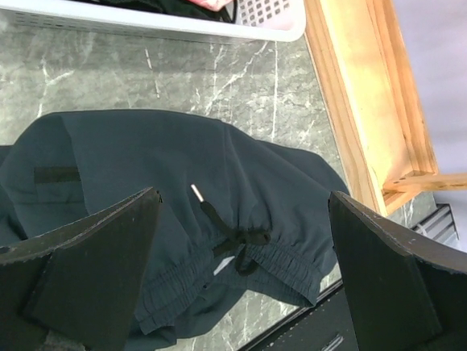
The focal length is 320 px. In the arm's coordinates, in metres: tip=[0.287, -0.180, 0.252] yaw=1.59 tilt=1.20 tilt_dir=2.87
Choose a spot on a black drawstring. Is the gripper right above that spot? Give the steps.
Black drawstring: pixel (237, 237)
Going straight down, the gripper lands at: (122, 214)
Offset right in the picture ≈ 0.111 m
Offset up in the picture ≈ -0.023 m
Picture right, in the arm's axes = (cos(yaw), sin(yaw)) = (cos(1.59), sin(1.59)) = (-0.019, 1.000)
Picture up, in the arm's axes = (-sin(yaw), cos(yaw)) = (-1.000, -0.019)
Move = offset right * picture right + offset up * picture up = 0.111 * (-0.019, 1.000) + (-0.023) * (-1.000, -0.019) = (0.021, 0.111) m
New position = tip + move = (0.287, -0.180) + (0.021, 0.111) = (0.308, -0.069) m
Length of the move = sqrt(0.021^2 + 0.111^2) = 0.113 m
Lined up (within 0.02 m)? 0.113 >= 0.02, so no
